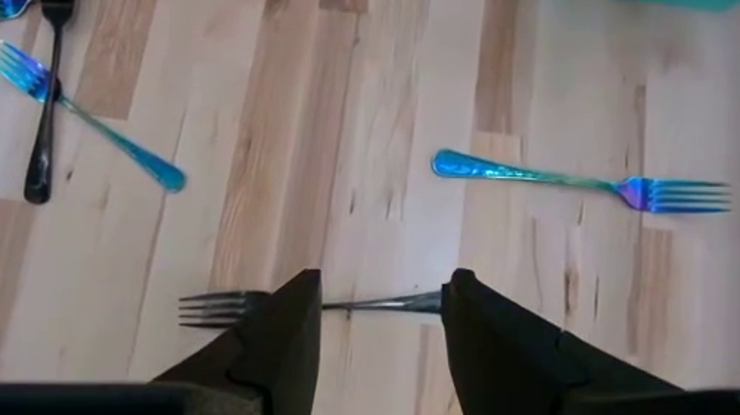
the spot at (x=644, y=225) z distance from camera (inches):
14.3
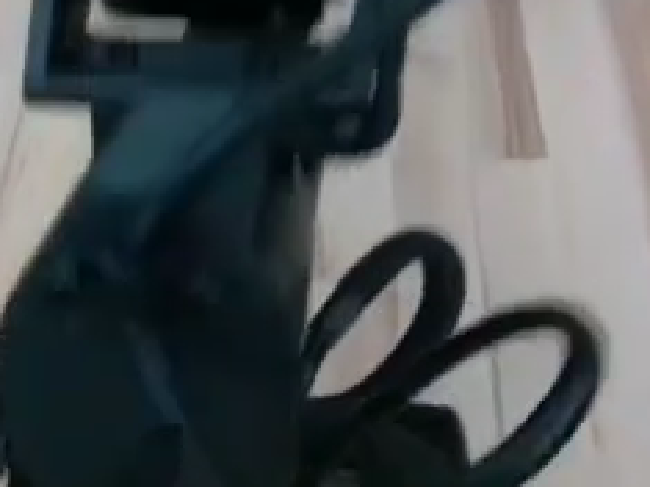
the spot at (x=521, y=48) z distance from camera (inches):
23.1
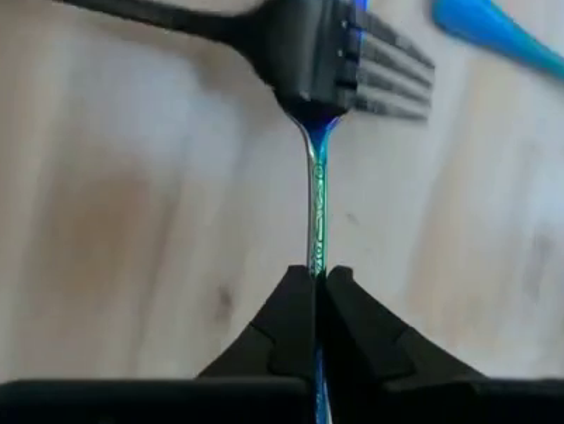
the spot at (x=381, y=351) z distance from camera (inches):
2.6
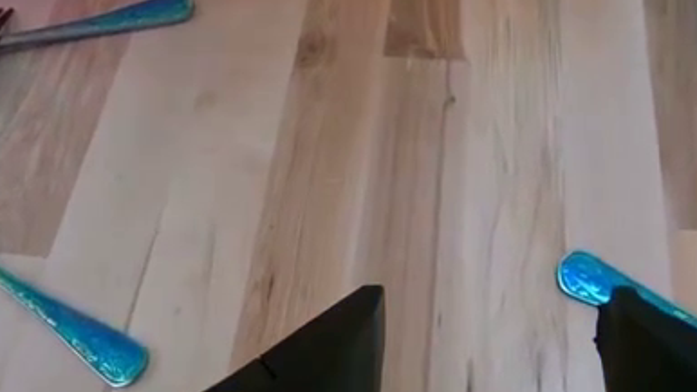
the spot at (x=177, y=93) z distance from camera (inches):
11.7
